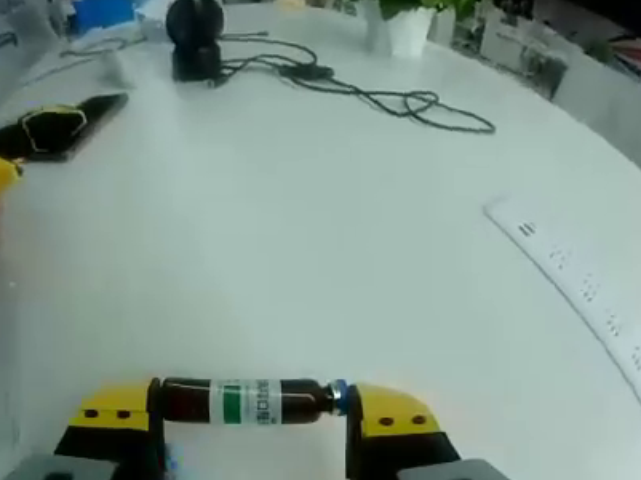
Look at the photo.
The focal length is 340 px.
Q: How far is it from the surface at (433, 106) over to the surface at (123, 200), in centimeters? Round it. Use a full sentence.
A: The Euclidean distance from the surface at (433, 106) to the surface at (123, 200) measures 44 centimeters.
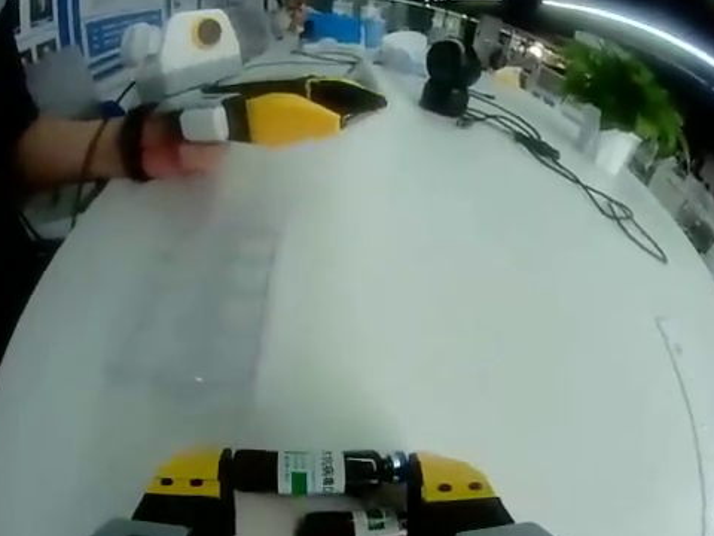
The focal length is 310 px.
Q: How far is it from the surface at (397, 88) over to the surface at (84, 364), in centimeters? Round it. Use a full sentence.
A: The Euclidean distance from the surface at (397, 88) to the surface at (84, 364) measures 66 centimeters.
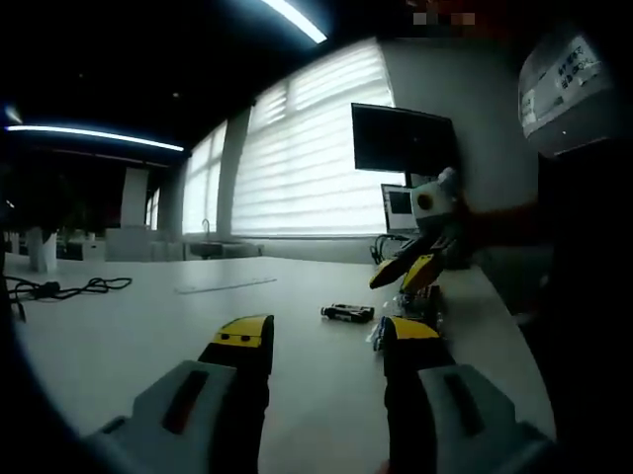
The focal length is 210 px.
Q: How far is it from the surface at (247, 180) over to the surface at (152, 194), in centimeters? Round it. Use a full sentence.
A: The Euclidean distance from the surface at (247, 180) to the surface at (152, 194) measures 431 centimeters.
